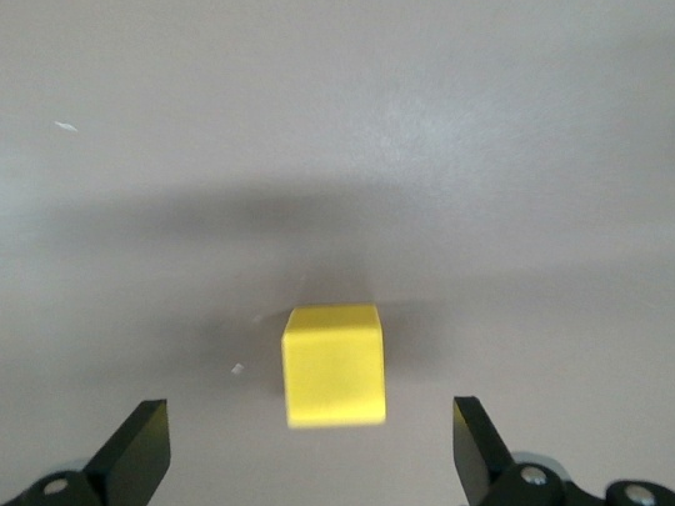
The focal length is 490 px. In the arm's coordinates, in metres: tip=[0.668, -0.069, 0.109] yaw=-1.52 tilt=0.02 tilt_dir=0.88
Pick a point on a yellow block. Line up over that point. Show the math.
Yellow block: pixel (333, 350)
Spot straight below the gripper: (320, 348)
Offset right in the picture ≈ 0.005 m
Offset up in the picture ≈ -0.001 m
Picture right, in the arm's axes = (cos(yaw), sin(yaw)) = (cos(-1.52), sin(-1.52)) = (0.051, -0.999)
Picture up, in the arm's axes = (-sin(yaw), cos(yaw)) = (0.999, 0.051)
Move = offset right × picture right + offset up × picture up = 0.005 × (0.051, -0.999) + (-0.001) × (0.999, 0.051) = (-0.001, -0.005) m
New position = tip + move = (0.668, -0.069) + (-0.001, -0.005) = (0.667, -0.074) m
Distance to move = √((-0.001)² + (-0.005)²) = 0.005 m
Already lined up (within 0.02 m)? 0.005 < 0.02, so yes
